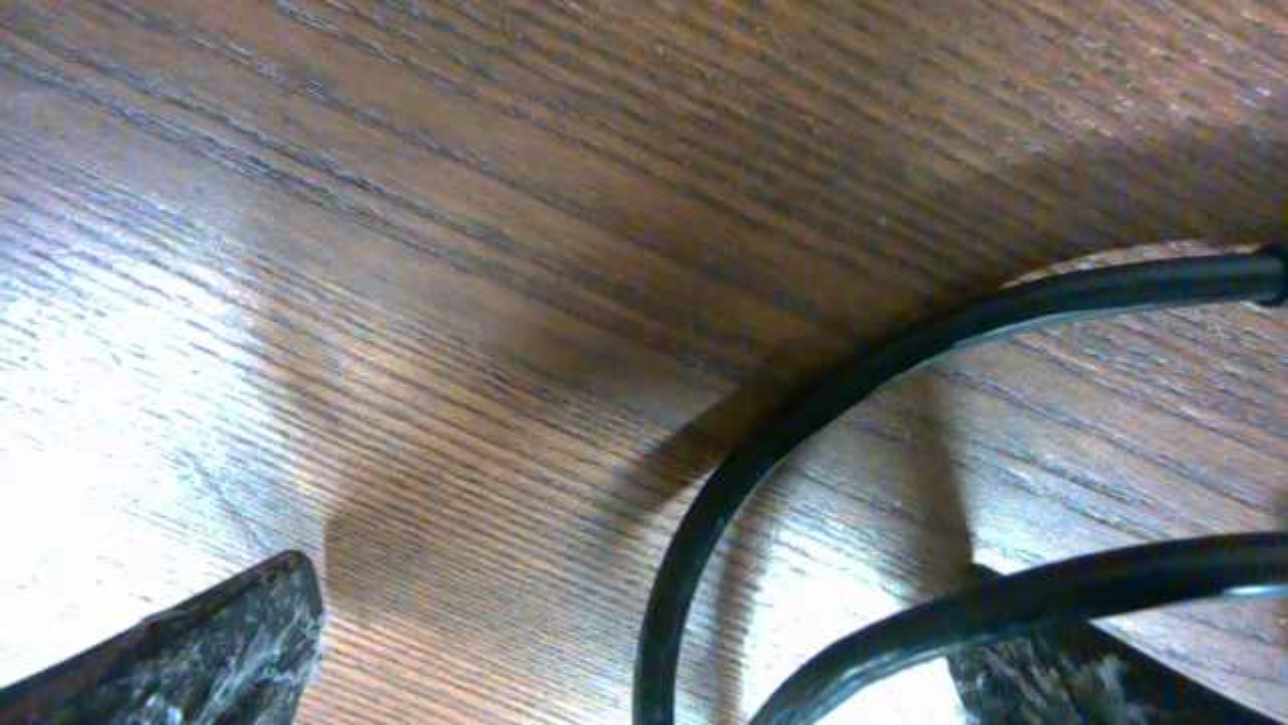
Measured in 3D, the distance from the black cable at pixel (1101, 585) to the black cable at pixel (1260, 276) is 4.1 cm.
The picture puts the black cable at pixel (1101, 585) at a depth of 7.9 cm.
